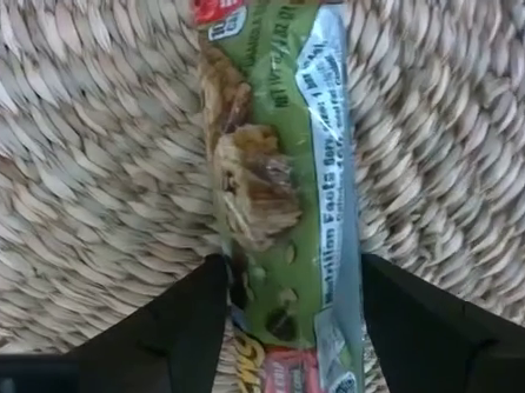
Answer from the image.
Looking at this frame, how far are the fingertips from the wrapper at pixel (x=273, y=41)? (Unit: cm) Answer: 6.2 cm
